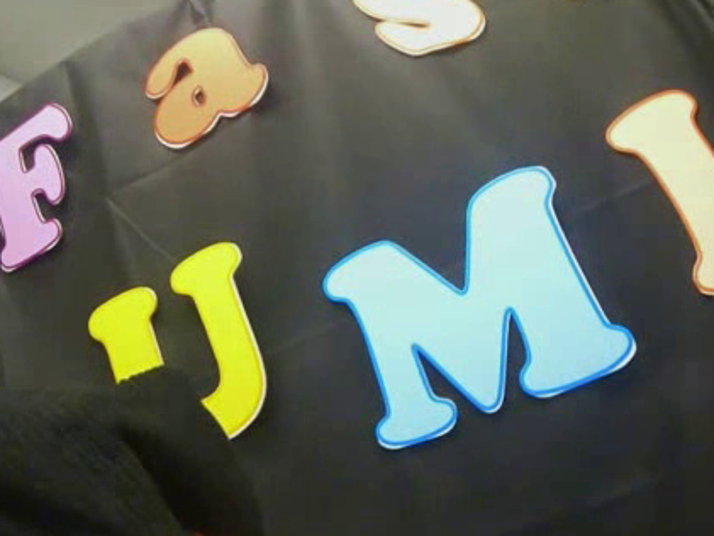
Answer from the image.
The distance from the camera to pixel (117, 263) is 818 millimeters.
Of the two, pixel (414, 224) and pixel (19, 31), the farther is pixel (19, 31).
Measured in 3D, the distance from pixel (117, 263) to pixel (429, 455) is 582 millimeters.
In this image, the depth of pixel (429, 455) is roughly 635 millimeters.
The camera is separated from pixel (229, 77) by 852 millimeters.
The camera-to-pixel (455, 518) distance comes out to 602 millimeters.
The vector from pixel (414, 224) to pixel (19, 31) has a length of 2564 millimeters.
